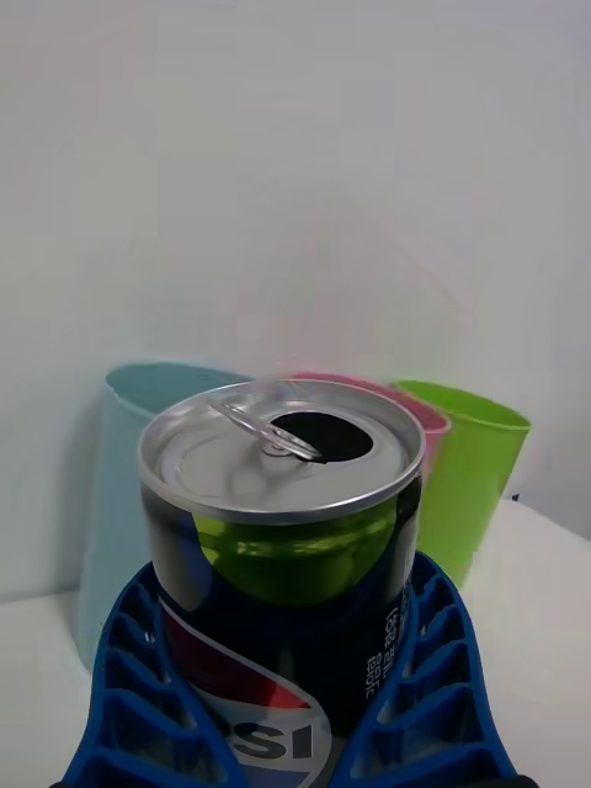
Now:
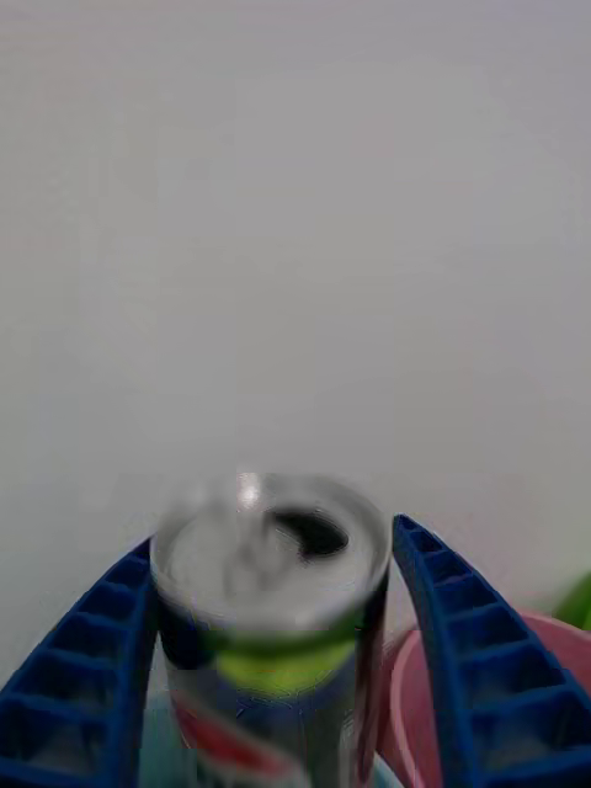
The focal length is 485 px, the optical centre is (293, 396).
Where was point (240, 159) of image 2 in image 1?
[241, 85]
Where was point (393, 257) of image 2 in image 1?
[299, 148]
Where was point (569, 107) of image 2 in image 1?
[377, 101]
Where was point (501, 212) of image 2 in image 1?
[347, 141]
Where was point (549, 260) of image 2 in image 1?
[370, 172]
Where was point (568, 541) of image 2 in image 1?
[384, 349]
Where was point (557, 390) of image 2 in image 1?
[375, 246]
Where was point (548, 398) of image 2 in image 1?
[370, 249]
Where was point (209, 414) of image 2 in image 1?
[214, 199]
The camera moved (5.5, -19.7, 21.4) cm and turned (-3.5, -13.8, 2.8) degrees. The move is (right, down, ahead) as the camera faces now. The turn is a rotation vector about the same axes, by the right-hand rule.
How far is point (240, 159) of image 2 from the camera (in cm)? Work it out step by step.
In image 1: (241, 85)
Lens distortion: small
Without the rotation = (241, 85) rotated by (3.5, 13.8, -2.8) degrees = (342, 42)
Shift in y = 42 - 159 = -117 px
Pixels from centre = 42 - 396 = -354 px
Depth = (focal length * move down - pixels from centre * move ahead) / shift = (485 * (-19.7) - (-354) * 21.4) / (-117) = (-9554.5 - (-7575.6)) / (-117) = -1978.9 / (-117) = 16.9 cm
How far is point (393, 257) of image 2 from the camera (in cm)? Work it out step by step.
In image 1: (299, 148)
Lens distortion: small
Without the rotation = (299, 148) rotated by (3.5, 13.8, -2.8) degrees = (407, 98)
Shift in y = 98 - 257 = -159 px
Pixels from centre = 98 - 396 = -298 px
Depth = (focal length * move down - pixels from centre * move ahead) / shift = (485 * (-19.7) - (-298) * 21.4) / (-159) = (-9554.5 - (-6377.2)) / (-159) = -3177.3 / (-159) = 20.0 cm
